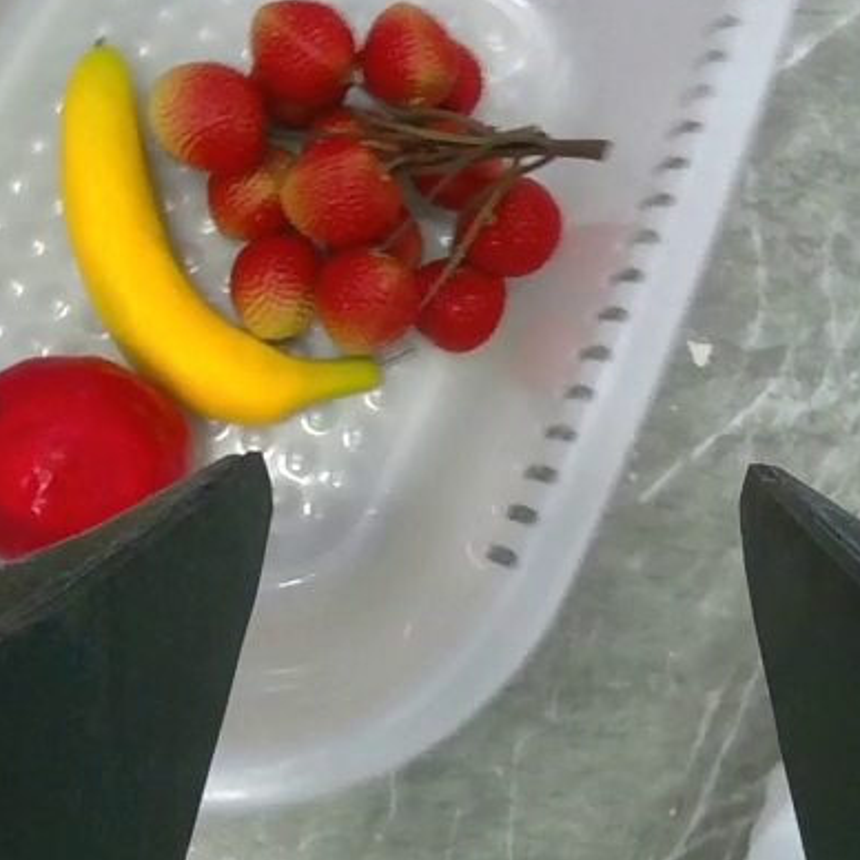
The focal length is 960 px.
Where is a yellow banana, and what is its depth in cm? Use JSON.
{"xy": [229, 373], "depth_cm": 34.0}
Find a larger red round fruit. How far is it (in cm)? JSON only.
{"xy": [65, 446], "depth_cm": 28.9}
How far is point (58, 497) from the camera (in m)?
0.285
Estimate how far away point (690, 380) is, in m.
0.414
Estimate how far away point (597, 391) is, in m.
0.250
